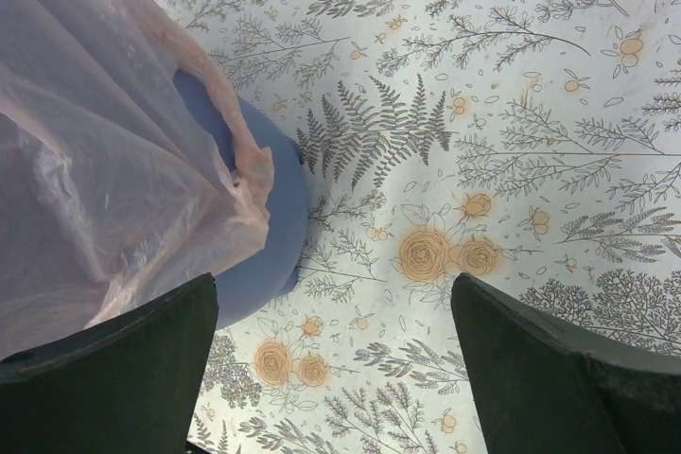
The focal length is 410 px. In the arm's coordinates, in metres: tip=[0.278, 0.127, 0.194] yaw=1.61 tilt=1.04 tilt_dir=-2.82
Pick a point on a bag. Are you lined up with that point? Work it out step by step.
Bag: at (54, 170)
Spot straight below the gripper: (440, 276)
Gap right in the picture: about -0.083 m
Gap up in the picture: about 0.039 m
Picture right, in the arm's axes = (cos(yaw), sin(yaw)) = (cos(1.61), sin(1.61)) = (-0.039, 0.999)
Picture up, in the arm's axes = (-sin(yaw), cos(yaw)) = (-0.999, -0.039)
Move = gap right * picture right + gap up * picture up = -0.083 * (-0.039, 0.999) + 0.039 * (-0.999, -0.039) = (-0.036, -0.084) m
Target = tip + move = (0.278, 0.127) + (-0.036, -0.084) = (0.242, 0.043) m
Distance to move = sqrt((-0.036)^2 + (-0.084)^2) = 0.091 m
Lined up (within 0.02 m)? 0.091 >= 0.02, so no
